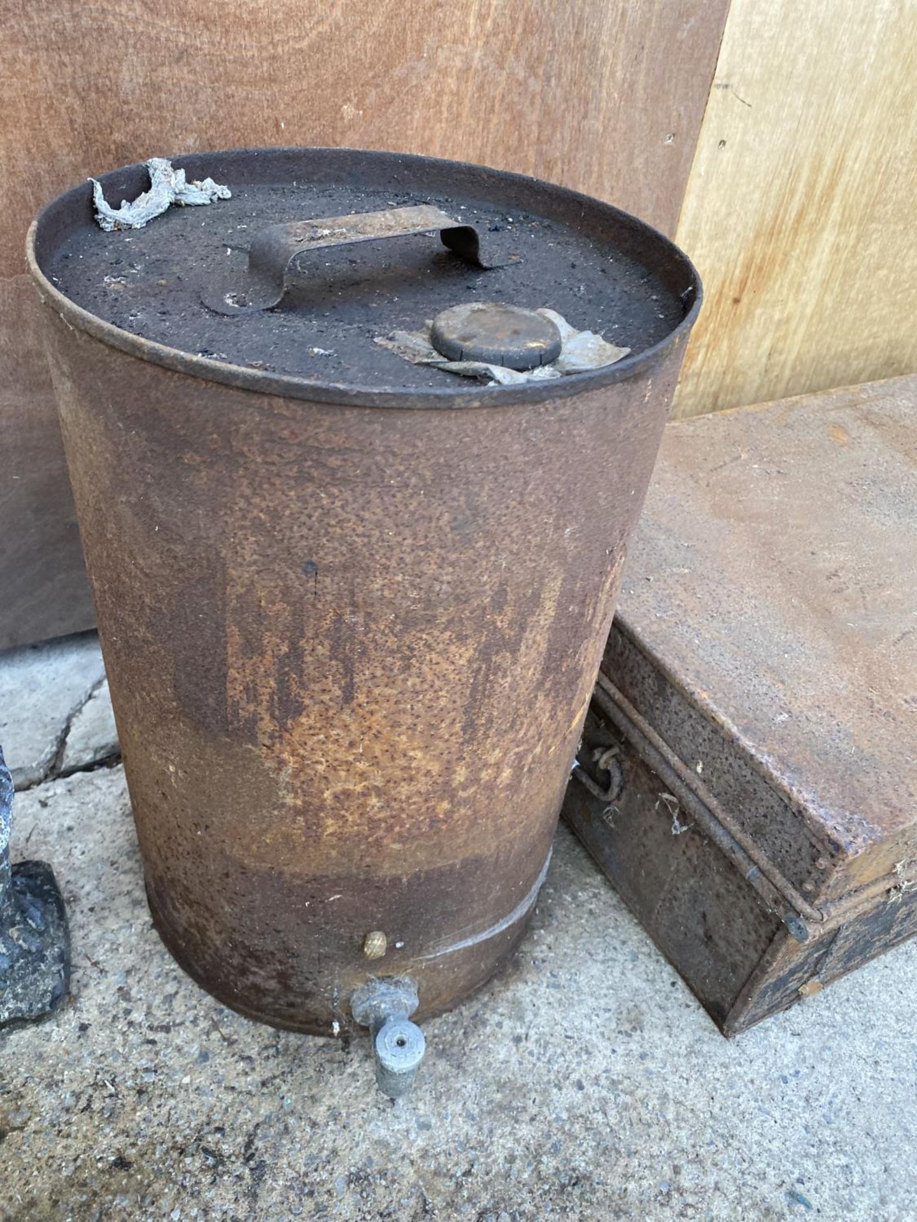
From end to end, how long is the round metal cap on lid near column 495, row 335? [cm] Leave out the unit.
7.0
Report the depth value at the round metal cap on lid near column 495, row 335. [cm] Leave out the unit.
77.6
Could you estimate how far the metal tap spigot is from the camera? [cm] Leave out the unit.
93.7
